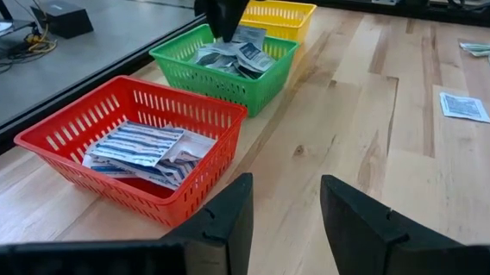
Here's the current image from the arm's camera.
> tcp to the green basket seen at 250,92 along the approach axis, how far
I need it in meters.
0.206 meters
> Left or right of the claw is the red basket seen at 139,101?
left
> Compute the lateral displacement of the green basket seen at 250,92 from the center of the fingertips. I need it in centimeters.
2.5 centimeters to the left
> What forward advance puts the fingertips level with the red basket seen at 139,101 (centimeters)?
19.1 centimeters
